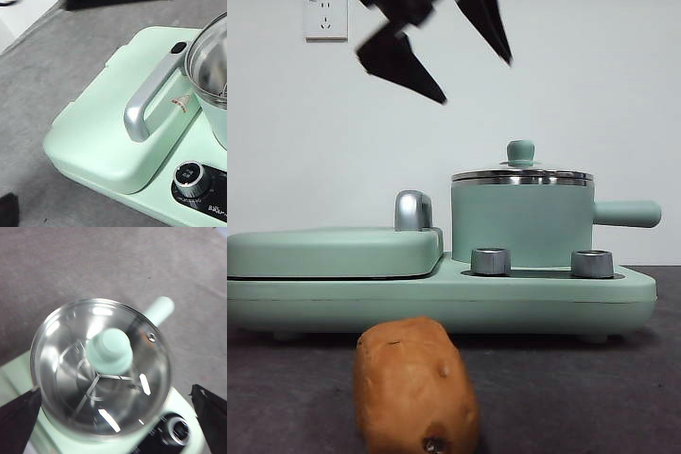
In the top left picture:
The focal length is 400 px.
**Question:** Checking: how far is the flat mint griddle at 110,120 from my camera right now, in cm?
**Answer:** 49.8cm

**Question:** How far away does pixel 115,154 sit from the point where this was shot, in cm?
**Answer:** 45.5cm

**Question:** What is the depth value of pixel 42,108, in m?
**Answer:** 0.760m

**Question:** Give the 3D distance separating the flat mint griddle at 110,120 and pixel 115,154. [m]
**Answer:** 0.057m

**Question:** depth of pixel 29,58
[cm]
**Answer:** 93.0cm

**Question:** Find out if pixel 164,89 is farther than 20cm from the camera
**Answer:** yes

